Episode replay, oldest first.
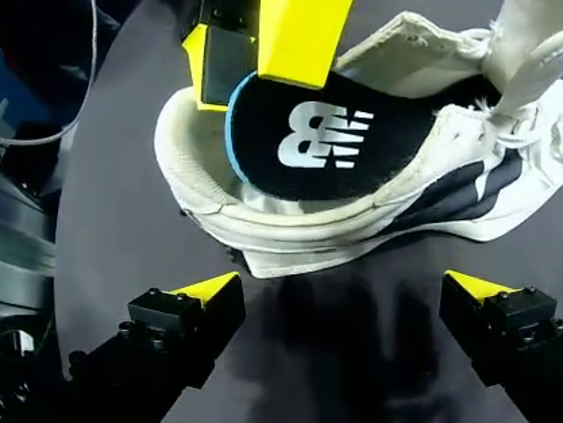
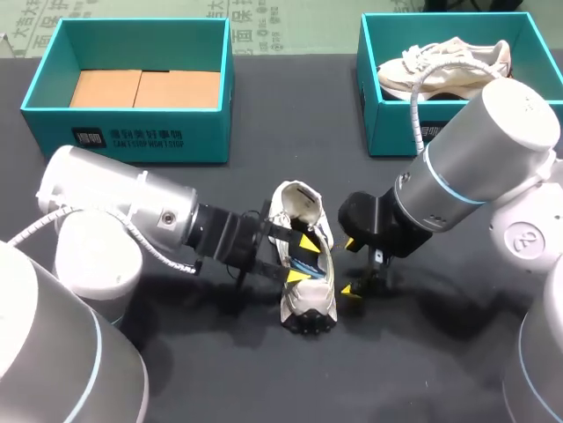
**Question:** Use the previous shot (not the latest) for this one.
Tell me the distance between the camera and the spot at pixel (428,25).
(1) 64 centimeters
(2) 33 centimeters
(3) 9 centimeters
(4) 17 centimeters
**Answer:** (3)

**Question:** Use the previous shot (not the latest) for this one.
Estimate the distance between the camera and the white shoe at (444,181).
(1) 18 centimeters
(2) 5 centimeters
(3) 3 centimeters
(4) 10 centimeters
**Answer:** (4)

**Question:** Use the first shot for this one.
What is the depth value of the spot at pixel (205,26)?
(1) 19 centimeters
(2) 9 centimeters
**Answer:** (2)

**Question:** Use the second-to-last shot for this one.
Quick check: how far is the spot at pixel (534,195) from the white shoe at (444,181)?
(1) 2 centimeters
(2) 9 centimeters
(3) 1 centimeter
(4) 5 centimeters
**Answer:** (2)

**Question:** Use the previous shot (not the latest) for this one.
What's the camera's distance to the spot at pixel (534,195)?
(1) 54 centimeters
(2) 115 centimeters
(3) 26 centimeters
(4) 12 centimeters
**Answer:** (4)

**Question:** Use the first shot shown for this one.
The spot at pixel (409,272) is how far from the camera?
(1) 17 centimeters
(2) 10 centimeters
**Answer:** (1)

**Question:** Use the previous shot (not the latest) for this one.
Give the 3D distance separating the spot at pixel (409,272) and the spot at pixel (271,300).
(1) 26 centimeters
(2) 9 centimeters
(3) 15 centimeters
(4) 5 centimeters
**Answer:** (2)

